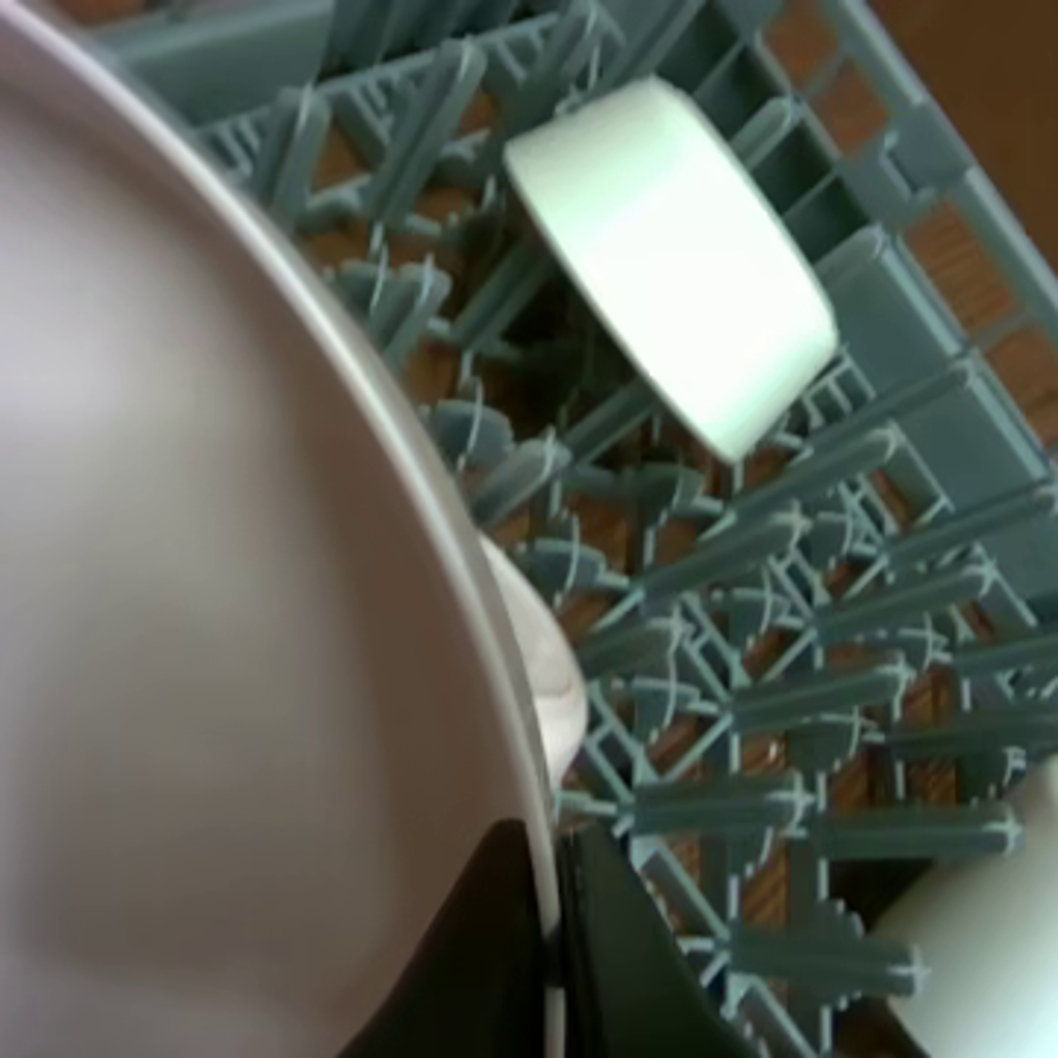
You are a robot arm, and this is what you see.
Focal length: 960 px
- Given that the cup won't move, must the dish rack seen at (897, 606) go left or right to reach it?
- Left.
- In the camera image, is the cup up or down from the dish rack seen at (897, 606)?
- Up.
